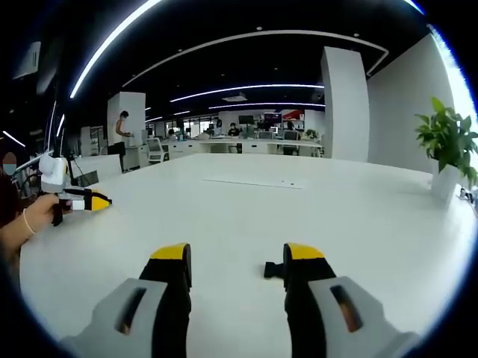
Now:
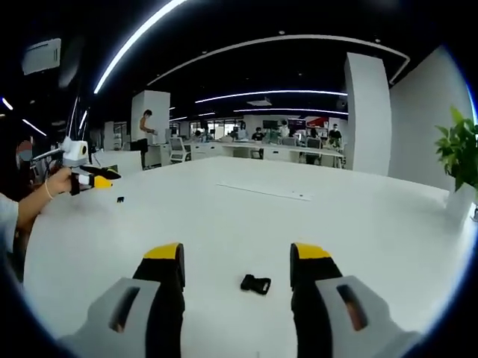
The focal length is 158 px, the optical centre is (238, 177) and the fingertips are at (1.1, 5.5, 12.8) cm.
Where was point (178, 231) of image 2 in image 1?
[174, 229]
